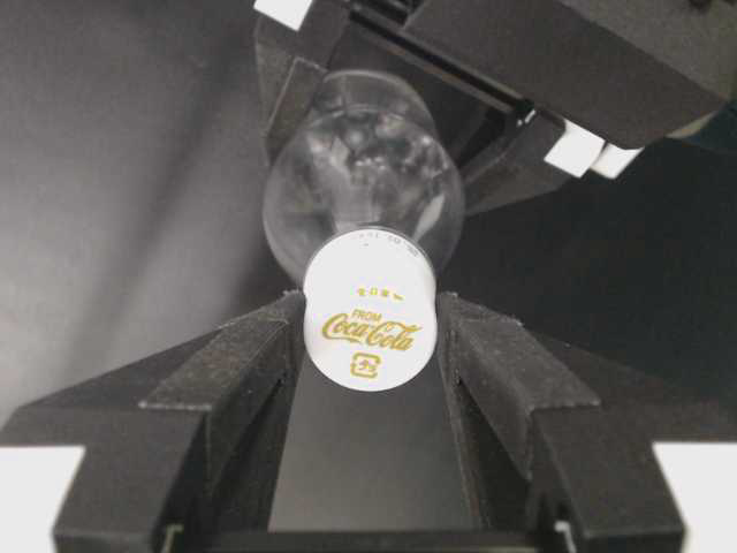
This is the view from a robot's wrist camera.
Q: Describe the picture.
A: A close-up of black gripper jaws around a white bottle cap with gold Coca-Cola lettering, on a clear bottle with another dark gripper behind it.
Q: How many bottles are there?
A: One
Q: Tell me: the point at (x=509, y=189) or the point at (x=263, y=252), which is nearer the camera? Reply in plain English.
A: The closer one is the point at (x=509, y=189).
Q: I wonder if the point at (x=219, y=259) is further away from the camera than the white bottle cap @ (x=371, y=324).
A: Yes.
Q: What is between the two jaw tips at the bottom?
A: A round white cap
